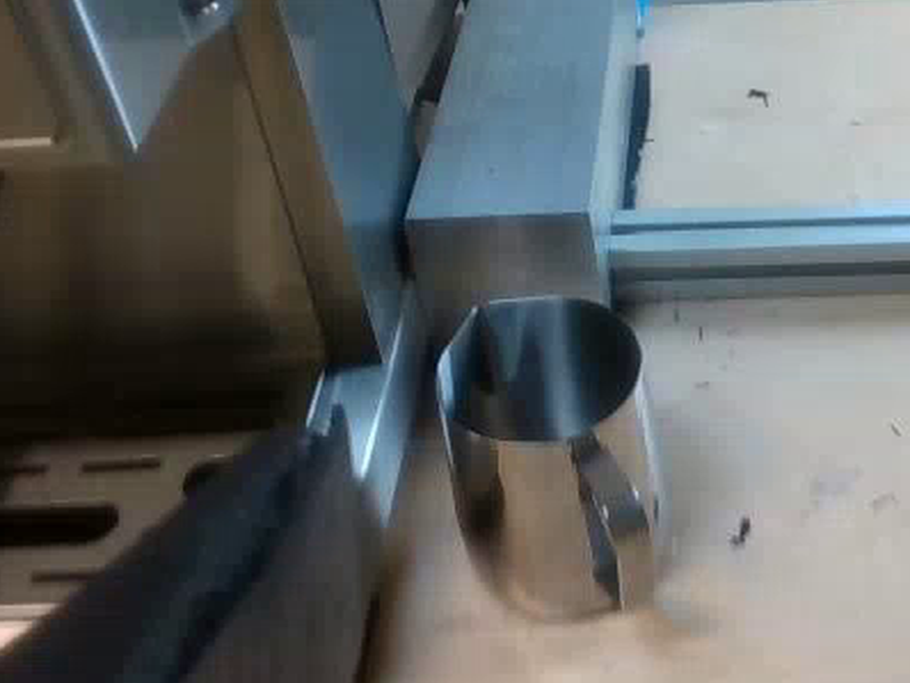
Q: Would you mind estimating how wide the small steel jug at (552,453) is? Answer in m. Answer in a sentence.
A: The physical width of the small steel jug at (552,453) comes out to 0.069m.
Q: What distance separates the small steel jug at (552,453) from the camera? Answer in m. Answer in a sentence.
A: The small steel jug at (552,453) has a depth from the camera of 0.447m.
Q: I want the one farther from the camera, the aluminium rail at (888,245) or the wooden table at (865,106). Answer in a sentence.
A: Comparing the wooden table at (865,106) and the aluminium rail at (888,245), the more distant object is the wooden table.
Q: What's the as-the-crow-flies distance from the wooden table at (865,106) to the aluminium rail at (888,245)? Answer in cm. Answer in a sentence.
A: The distance of the wooden table at (865,106) from the aluminium rail at (888,245) is about 15.6cm.
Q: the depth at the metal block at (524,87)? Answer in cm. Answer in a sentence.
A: The camera sees the metal block at (524,87) at a depth of 63.8cm.
